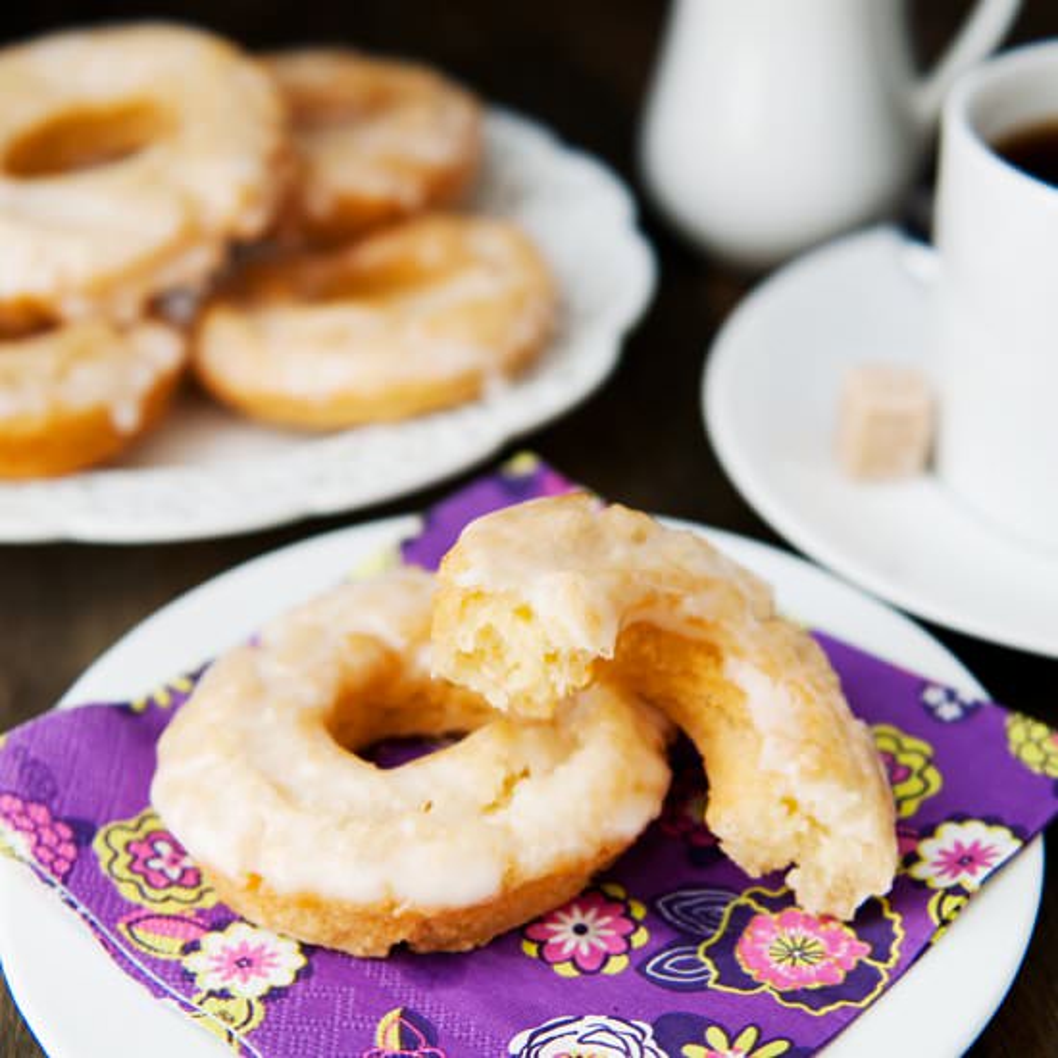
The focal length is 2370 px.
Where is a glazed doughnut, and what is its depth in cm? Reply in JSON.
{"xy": [406, 816], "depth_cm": 34.3}
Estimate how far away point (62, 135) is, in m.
0.540
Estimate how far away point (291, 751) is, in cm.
35.4
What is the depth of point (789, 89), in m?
0.537
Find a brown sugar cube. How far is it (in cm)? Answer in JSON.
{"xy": [885, 422], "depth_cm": 46.1}
